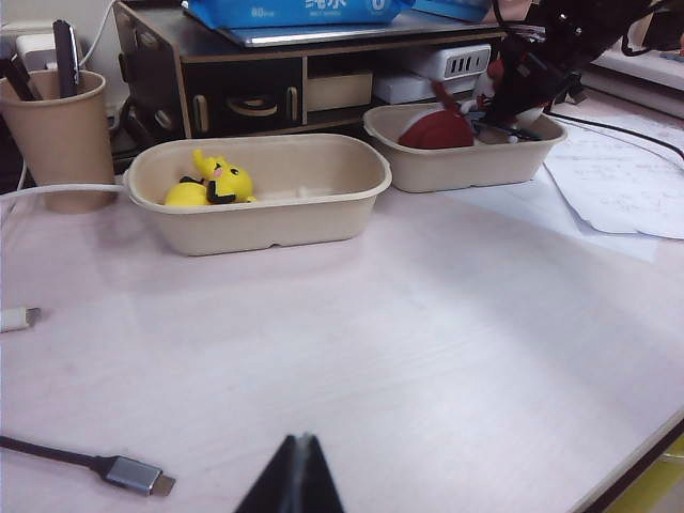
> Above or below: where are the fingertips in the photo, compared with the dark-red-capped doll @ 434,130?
Below
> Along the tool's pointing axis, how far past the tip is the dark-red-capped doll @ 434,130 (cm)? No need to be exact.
35 cm
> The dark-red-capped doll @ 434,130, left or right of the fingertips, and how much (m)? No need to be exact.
Right: 0.08 m
